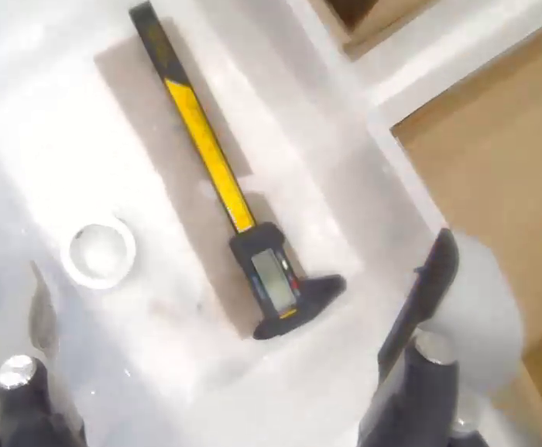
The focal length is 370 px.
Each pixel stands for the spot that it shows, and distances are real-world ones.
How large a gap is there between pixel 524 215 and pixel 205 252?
0.241 metres

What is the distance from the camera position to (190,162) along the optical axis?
0.250 meters

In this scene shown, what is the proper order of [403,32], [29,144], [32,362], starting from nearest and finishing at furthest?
1. [32,362]
2. [29,144]
3. [403,32]

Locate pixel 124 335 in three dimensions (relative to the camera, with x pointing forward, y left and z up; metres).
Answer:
(0.242, 0.101, -0.076)

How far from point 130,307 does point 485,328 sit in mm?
216

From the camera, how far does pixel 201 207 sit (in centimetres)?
25.1

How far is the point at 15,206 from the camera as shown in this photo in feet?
0.757

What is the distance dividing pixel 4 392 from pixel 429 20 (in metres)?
0.326

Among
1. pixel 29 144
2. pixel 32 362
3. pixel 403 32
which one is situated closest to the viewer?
pixel 32 362

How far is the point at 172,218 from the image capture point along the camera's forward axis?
0.814ft

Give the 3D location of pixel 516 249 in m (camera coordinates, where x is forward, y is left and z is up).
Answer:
(0.292, -0.185, -0.020)

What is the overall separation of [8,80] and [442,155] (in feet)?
1.003

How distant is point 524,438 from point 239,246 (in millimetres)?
280

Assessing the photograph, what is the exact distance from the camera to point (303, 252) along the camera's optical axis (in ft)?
0.866

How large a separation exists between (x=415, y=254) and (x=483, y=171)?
130 mm

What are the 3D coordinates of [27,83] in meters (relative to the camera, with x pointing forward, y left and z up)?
(0.234, 0.162, 0.094)

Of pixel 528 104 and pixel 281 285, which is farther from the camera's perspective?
pixel 528 104

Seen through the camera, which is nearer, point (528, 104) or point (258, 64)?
point (258, 64)

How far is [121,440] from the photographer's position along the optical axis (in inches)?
9.38

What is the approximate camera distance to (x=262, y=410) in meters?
0.259

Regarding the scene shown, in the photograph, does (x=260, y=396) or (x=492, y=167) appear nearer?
(x=260, y=396)

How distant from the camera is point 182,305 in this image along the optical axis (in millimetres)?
249

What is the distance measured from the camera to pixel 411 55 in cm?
27.9
